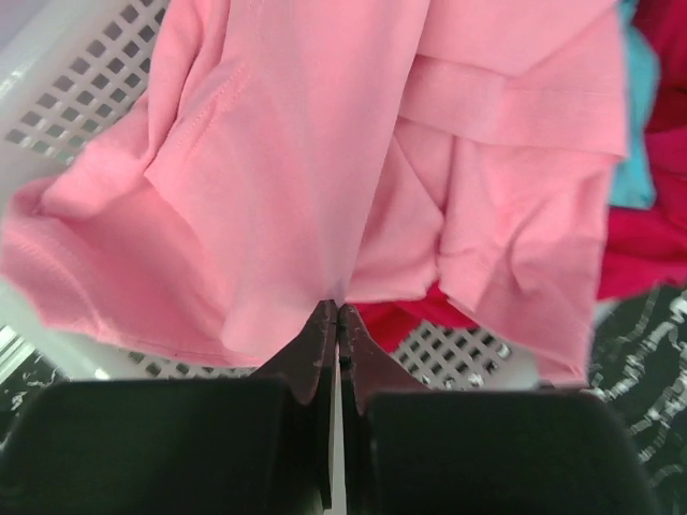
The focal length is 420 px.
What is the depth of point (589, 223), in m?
0.20
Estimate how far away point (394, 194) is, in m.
0.18
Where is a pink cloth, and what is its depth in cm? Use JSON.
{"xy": [356, 150], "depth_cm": 15.0}
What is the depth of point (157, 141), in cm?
19.2
